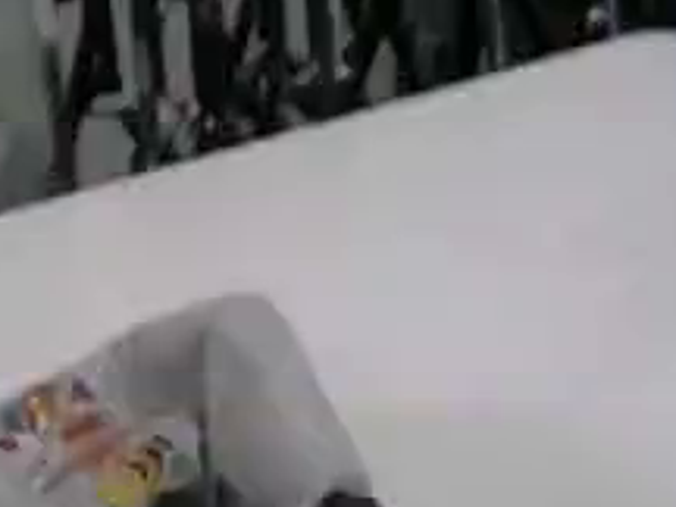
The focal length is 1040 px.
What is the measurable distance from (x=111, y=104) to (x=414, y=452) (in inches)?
42.45

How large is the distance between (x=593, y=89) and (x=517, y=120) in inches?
3.59

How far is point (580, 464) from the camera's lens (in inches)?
14.48

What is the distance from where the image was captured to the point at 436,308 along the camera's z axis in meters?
0.476

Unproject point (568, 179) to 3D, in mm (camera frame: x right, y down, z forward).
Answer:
(129, -42, 615)

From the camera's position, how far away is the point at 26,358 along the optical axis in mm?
447

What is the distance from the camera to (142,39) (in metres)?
1.160

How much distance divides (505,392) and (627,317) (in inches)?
3.26

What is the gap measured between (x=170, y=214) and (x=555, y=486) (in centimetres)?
30.8

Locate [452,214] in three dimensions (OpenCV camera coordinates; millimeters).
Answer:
(59, -21, 575)

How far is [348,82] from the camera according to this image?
143.3 centimetres

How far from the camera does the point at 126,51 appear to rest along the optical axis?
131.3 cm

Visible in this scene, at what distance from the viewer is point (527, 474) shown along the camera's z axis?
1.189 ft

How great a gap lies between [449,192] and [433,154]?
0.070m

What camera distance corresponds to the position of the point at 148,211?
600mm

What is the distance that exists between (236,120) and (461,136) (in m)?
0.608

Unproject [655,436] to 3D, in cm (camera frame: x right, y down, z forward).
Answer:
(11.0, 6.4, 38.0)

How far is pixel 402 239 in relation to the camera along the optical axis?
54.7 centimetres
